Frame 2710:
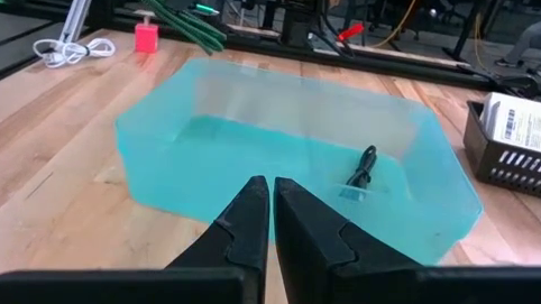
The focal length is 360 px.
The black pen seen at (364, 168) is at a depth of 367 mm.
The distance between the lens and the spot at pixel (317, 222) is 78 mm.
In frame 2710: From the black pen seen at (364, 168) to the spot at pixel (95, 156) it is 254 mm.
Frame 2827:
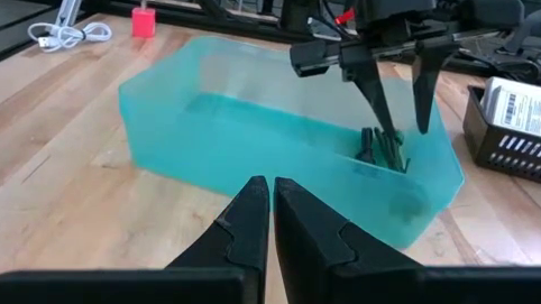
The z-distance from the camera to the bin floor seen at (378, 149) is 370 mm.
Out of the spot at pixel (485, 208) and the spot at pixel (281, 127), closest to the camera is the spot at pixel (485, 208).
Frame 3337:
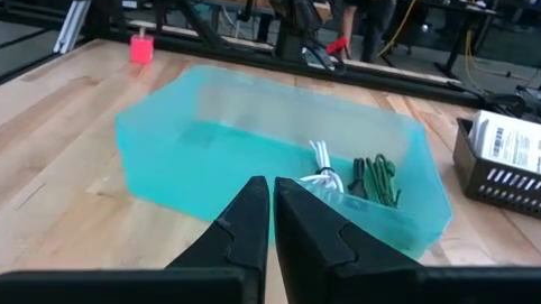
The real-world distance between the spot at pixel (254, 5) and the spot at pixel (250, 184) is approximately 1593 mm.
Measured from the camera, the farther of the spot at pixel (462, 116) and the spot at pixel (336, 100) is the spot at pixel (462, 116).
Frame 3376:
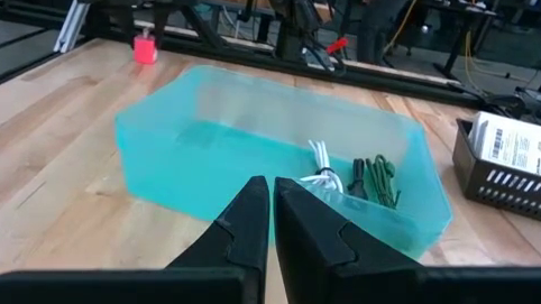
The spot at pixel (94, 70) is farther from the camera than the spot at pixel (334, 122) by 100 mm.
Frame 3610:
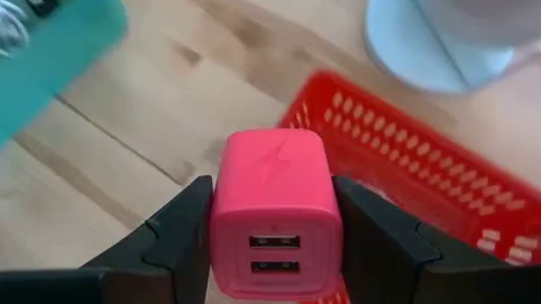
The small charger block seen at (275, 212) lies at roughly 85 mm from the camera.
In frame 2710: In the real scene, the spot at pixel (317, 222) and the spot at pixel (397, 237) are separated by 191 mm, point to point.
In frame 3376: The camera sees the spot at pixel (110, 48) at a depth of 612 mm.
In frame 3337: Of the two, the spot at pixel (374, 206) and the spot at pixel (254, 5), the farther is the spot at pixel (254, 5).
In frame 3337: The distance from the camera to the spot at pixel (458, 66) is 4012 mm.
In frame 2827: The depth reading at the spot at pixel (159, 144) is 279 mm.
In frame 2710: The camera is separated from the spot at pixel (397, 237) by 249 mm.
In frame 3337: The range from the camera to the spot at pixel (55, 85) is 447 mm.
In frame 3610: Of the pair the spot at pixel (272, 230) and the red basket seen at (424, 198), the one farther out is the red basket seen at (424, 198).
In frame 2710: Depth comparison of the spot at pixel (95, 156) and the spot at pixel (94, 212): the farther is the spot at pixel (95, 156).
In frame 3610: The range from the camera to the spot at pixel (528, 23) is 186 mm.
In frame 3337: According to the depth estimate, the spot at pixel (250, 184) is 100 mm from the camera.
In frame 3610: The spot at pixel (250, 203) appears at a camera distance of 86 mm.
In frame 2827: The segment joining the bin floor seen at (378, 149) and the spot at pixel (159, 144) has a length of 213 mm.
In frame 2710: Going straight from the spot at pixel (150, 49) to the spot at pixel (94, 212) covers 376 mm.
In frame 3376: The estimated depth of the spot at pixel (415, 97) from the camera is 689 mm.
